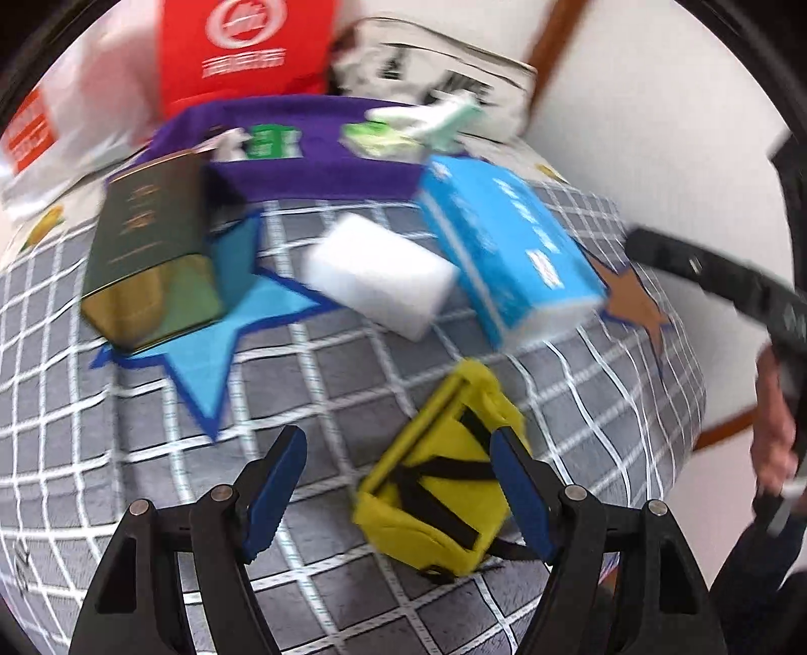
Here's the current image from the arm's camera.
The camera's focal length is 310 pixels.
Looking at this picture, how long is the white sponge? Report lengths in mm. Leave out the unit.
=> 79
camera to the green packet located at <273, 142> distance pls
Report lengths in mm. Leave out the unit.
=> 252
Range to the white sponge? Report lengths in mm. Leave out the unit.
=> 170
